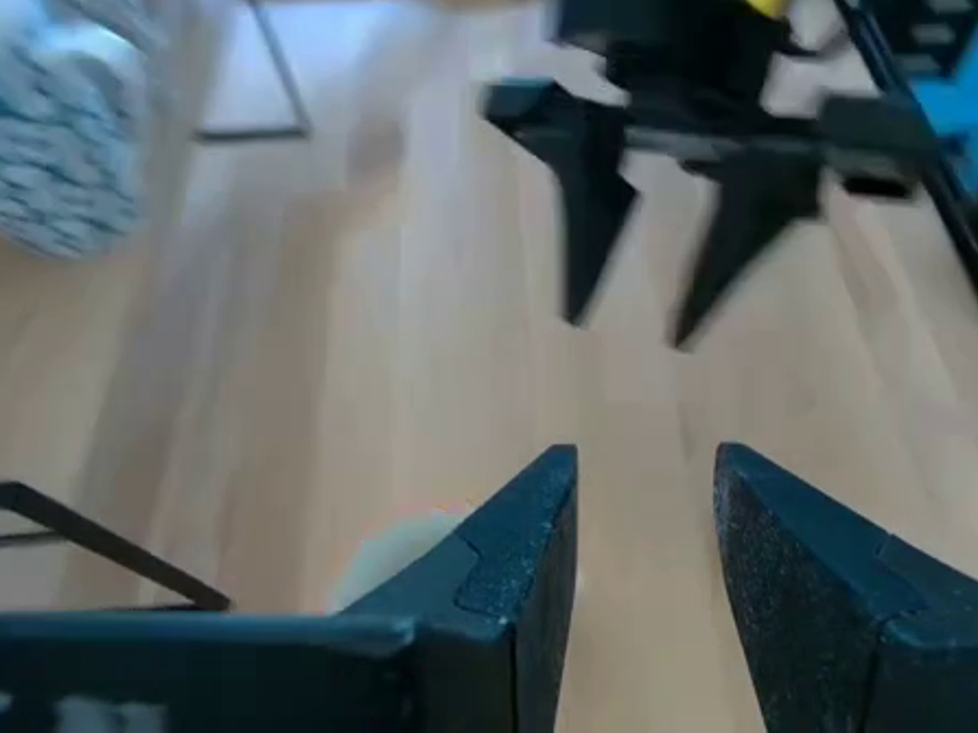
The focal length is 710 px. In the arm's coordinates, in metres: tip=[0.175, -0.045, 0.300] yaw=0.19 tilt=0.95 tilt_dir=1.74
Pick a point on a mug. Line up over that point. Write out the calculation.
Mug: at (9, 108)
Spot straight below the gripper: (584, 725)
Offset right in the picture ≈ -0.234 m
Offset up in the picture ≈ 0.192 m
Picture right, in the arm's axes = (cos(yaw), sin(yaw)) = (cos(0.19), sin(0.19)) = (0.982, 0.189)
Picture up, in the arm's axes = (-sin(yaw), cos(yaw)) = (-0.189, 0.982)
Move = offset right · picture right + offset up · picture up = -0.234 · (0.982, 0.189) + 0.192 · (-0.189, 0.982) = (-0.266, 0.144) m
Target = tip + move = (0.175, -0.045) + (-0.266, 0.144) = (-0.091, 0.099) m
Distance to move = √((-0.266)² + 0.144²) = 0.302 m
Already lined up (within 0.02 m)? 0.302 ≥ 0.02, so no
